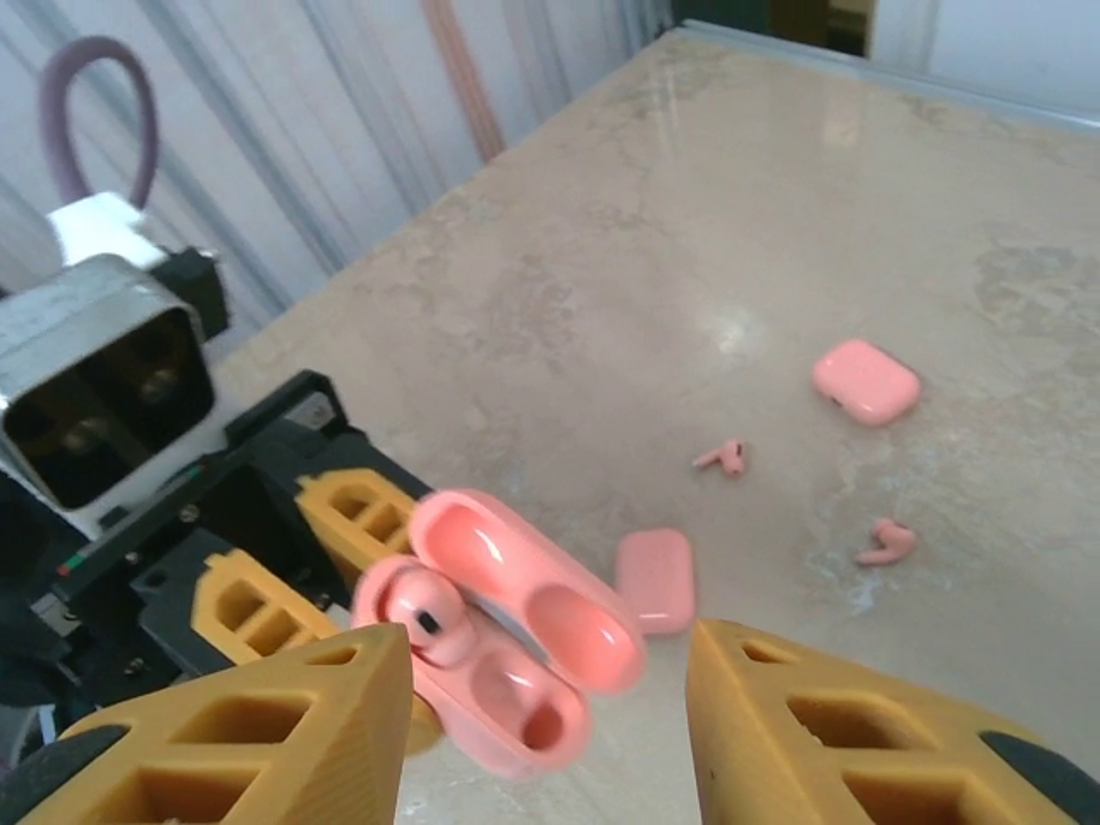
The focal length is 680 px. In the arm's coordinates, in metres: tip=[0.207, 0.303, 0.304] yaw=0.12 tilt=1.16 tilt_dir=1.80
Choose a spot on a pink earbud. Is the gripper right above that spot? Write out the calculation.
Pink earbud: pixel (421, 602)
Going straight down, the gripper lands: below the image
Offset right in the image ≈ -0.037 m
Offset up in the image ≈ 0.025 m
Image right, in the arm's axes = (cos(yaw), sin(yaw)) = (cos(0.12), sin(0.12)) = (0.993, 0.120)
Image up, in the arm's axes = (-sin(yaw), cos(yaw)) = (-0.120, 0.993)
Move = offset right × image right + offset up × image up = -0.037 × (0.993, 0.120) + 0.025 × (-0.120, 0.993) = (-0.040, 0.020) m
Target = tip + move = (0.207, 0.303) + (-0.040, 0.020) = (0.167, 0.323) m
Length of the move = √((-0.040)² + 0.020²) = 0.045 m
Lined up (within 0.02 m)? 0.045 ≥ 0.02, so no
